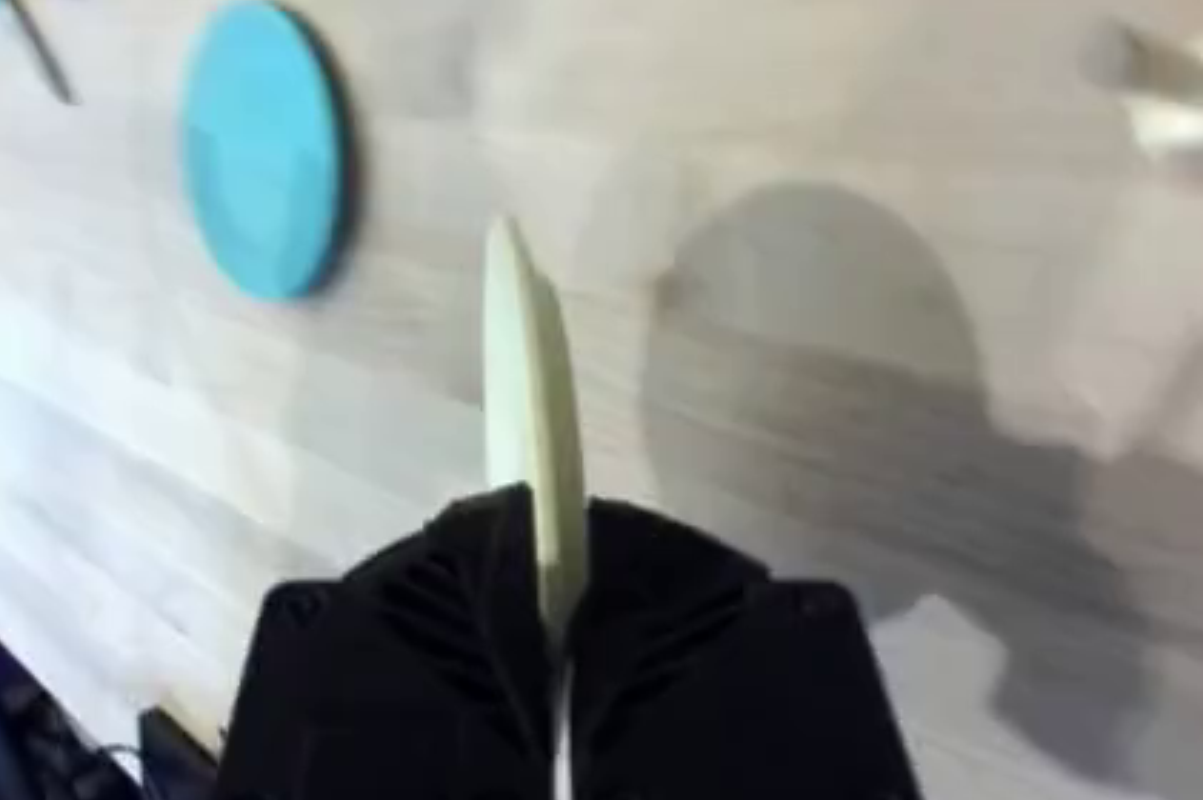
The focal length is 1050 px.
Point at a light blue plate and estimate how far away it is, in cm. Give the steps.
Pixel: (261, 115)
Edge pixels: (262, 1), (262, 295)
Span in pixels = 295 − 1 = 294 px
Physical span ≈ 11.2 cm
Distance = focal length × physical span / span in pixels = 1050 × 11.2 / 294 = 40.0 cm
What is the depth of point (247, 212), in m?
0.432
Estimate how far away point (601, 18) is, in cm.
29.2
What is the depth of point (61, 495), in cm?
66.0
